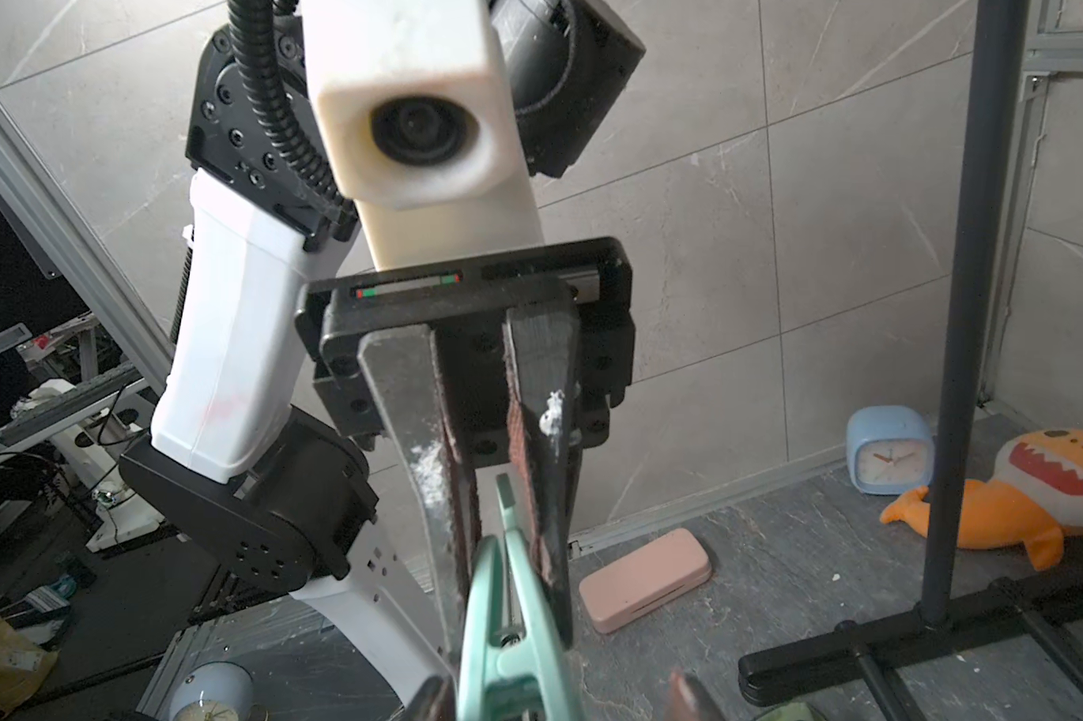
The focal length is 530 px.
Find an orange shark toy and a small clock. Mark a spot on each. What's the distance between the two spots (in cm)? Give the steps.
Orange shark toy: at (1062, 488), depth: about 54.2 cm
Small clock: at (888, 429), depth: about 64.9 cm
Offset in the image plane: about 12.4 cm
Depth offset = 64.9 - 54.2 = 10.7 cm
Total distance = sqrt(offset in the image plane^2 + depth offset^2) = sqrt(12.4^2 + 10.7^2) = 16.4 cm
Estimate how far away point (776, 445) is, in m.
0.820
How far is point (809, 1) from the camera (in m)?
0.544
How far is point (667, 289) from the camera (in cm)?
67.5
